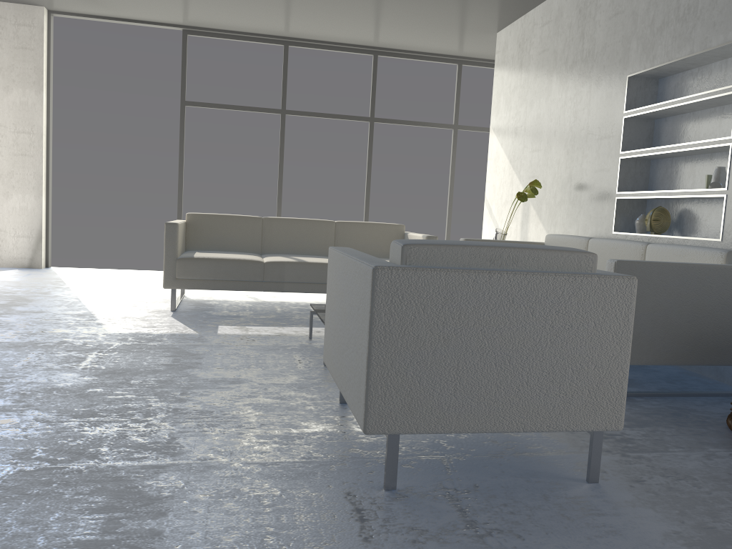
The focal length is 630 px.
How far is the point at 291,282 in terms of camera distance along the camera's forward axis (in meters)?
4.37

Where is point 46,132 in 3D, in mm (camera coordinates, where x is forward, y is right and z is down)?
(6230, -3137, -1394)

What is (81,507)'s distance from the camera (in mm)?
1488

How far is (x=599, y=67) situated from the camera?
14.0 feet

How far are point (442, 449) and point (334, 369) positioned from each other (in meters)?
0.43

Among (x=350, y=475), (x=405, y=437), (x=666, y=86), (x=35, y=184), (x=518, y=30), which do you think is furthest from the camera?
(x=35, y=184)

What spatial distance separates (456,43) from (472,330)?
5474mm

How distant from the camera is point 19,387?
2.38 metres

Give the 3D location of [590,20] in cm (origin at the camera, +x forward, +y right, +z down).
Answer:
(440, 156, -177)

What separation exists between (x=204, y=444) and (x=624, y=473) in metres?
1.26

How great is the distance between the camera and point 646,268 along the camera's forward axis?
2.63 meters

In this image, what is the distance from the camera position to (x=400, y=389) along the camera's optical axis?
1633mm

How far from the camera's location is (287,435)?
2.03 m

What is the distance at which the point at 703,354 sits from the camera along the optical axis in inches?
107

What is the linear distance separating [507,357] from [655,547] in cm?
55

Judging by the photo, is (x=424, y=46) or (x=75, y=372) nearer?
(x=75, y=372)

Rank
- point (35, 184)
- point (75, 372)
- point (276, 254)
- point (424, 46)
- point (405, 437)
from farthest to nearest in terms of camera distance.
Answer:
point (424, 46) > point (35, 184) > point (276, 254) > point (75, 372) > point (405, 437)

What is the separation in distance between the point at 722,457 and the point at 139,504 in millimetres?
1789

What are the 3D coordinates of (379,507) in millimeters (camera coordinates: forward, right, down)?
(1574, 33, 578)

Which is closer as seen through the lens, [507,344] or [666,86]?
[507,344]

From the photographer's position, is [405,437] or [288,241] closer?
[405,437]

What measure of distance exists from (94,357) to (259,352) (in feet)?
2.52

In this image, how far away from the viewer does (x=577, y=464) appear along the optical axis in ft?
6.34
